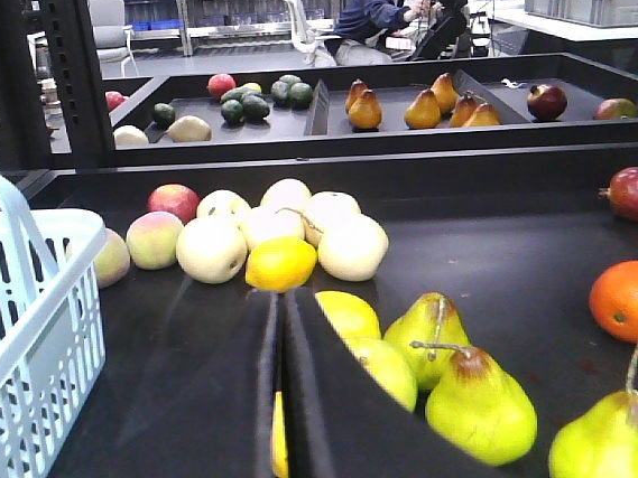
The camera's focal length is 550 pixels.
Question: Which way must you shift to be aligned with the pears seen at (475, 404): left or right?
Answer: right

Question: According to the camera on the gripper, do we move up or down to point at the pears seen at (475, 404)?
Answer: down

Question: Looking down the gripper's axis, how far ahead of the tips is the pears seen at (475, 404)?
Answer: ~20.7 cm

